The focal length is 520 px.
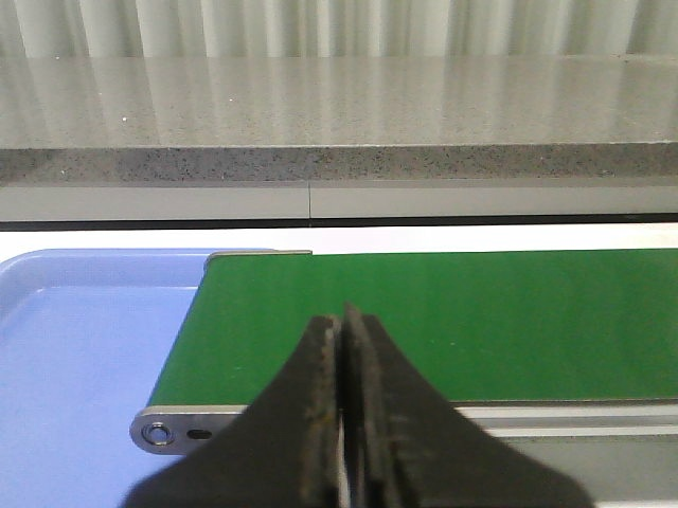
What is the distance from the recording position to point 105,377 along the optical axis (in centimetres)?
37.0

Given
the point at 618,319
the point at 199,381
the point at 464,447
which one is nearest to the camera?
the point at 464,447

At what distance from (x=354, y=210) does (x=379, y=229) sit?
0.123ft

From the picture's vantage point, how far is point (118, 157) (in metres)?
0.546

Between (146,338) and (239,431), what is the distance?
0.367 meters

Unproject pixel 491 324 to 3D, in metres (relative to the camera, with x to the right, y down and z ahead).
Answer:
(0.090, 0.056, 0.311)

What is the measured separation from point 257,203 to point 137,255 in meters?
0.155

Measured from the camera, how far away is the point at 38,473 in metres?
0.302

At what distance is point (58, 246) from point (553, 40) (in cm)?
90.5

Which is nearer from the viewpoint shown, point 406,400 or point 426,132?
point 406,400

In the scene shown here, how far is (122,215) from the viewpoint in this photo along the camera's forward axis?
23.04 inches

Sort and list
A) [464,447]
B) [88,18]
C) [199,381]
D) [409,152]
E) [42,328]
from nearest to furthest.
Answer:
[464,447], [199,381], [42,328], [409,152], [88,18]

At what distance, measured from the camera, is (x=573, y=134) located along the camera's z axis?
22.02 inches

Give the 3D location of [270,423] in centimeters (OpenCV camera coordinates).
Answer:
(-1.0, 2.7, 7.3)

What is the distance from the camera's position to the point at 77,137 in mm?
574

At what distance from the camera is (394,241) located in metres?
0.547

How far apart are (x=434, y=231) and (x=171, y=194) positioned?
29.1 cm

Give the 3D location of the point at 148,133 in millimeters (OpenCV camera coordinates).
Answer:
(-213, -108, 583)

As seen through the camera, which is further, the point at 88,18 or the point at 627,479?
the point at 88,18

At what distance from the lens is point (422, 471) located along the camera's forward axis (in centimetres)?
6.2

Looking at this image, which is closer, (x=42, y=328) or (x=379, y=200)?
(x=42, y=328)

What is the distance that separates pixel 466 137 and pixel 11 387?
1.518 ft

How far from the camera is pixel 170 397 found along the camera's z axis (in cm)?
26.6
